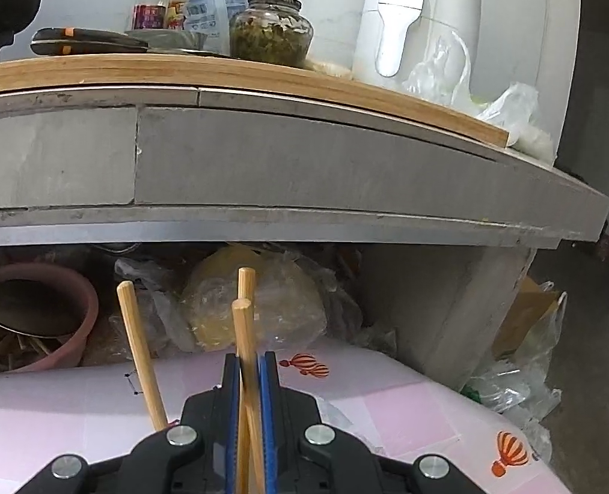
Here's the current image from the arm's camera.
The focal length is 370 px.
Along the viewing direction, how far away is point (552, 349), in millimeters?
1178 mm.
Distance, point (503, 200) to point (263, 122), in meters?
0.231 m.
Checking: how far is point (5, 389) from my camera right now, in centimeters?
26.3 cm.
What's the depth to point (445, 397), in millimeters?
430 mm.
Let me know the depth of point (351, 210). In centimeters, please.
24.8 cm.
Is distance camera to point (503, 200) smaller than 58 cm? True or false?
True.
